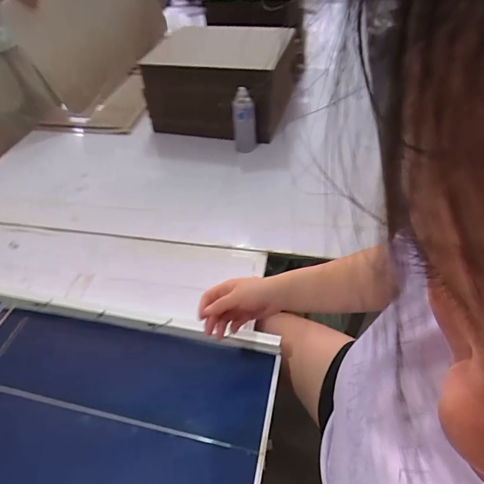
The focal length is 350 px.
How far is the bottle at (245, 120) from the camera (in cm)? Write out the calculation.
Edges: (241, 86), (246, 153)
Actual size: about 19.9 cm
Size in pixels = sqrt((246 - 241)^2 + (153 - 86)^2) = 67 px
Distance from the camera = focal length * actual size / size in pixels = 350 * 19.9 / 67 = 104.0 cm
